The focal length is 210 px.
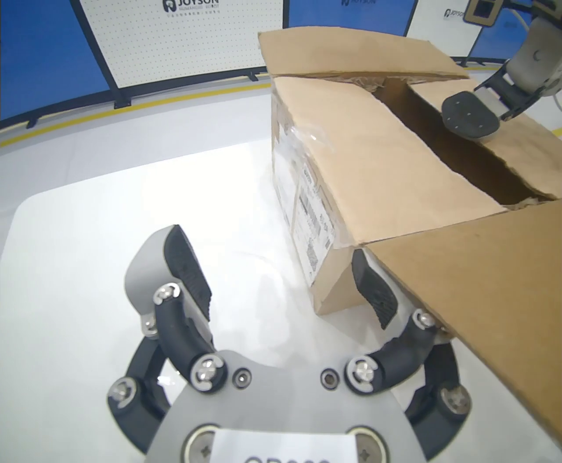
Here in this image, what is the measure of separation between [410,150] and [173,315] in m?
0.19

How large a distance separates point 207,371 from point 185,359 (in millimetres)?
10

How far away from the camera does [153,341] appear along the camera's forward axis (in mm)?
73

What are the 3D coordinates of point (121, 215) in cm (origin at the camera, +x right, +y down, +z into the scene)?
(-25.3, -2.5, 31.2)

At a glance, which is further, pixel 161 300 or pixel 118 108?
pixel 118 108

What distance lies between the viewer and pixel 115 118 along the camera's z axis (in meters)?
1.56

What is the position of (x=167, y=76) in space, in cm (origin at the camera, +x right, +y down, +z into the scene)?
(-103.5, -135.4, 174.2)

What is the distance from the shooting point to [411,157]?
160 millimetres

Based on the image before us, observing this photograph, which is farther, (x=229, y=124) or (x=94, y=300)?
(x=229, y=124)

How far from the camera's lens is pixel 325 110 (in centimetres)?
18.7

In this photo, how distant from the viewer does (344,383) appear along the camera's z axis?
6.2cm

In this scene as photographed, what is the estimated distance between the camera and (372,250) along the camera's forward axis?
0.11 m

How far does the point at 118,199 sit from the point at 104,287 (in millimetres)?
150

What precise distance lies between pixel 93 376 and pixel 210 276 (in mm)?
155

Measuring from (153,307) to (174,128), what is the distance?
180.9cm

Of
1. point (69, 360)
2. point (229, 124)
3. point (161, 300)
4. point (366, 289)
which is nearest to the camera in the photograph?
point (161, 300)

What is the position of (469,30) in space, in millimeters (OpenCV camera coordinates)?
(2453, -2705, 2418)

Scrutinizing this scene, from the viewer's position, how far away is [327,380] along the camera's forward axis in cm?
6.4

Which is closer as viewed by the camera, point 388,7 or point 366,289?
point 366,289

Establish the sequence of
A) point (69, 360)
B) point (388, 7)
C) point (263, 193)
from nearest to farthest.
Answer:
1. point (69, 360)
2. point (263, 193)
3. point (388, 7)

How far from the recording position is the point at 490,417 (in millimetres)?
187

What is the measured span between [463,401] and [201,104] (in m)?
2.17

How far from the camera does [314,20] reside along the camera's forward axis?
1.86 metres
